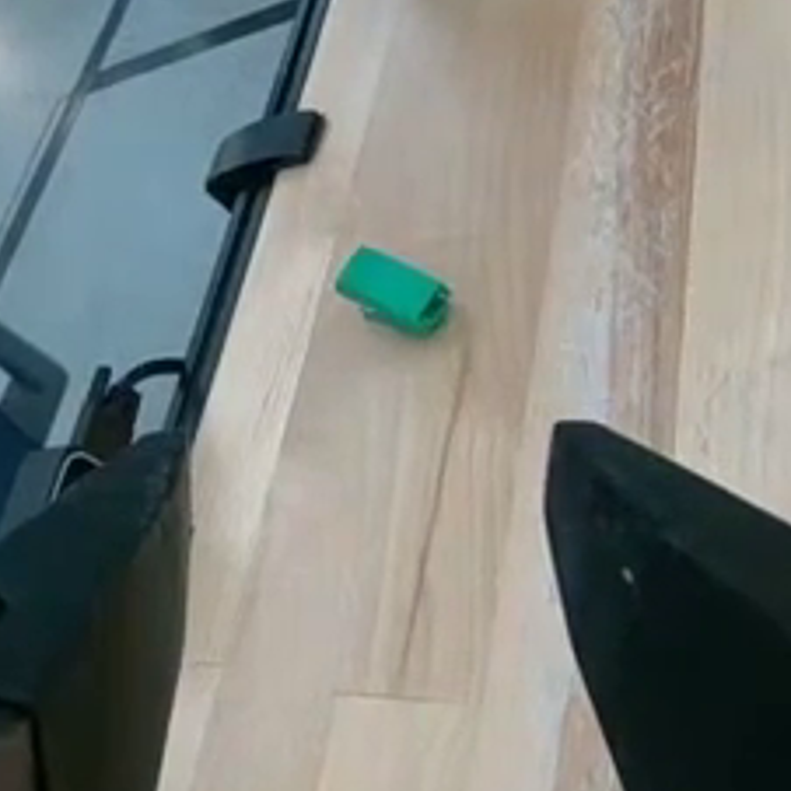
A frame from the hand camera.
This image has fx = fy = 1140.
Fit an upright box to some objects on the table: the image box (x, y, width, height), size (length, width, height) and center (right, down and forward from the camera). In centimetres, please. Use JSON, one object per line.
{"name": "green plastic block", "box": [336, 248, 116, 88], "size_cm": [3.0, 2.3, 2.2], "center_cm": [0.1, -3.3, 38.8]}

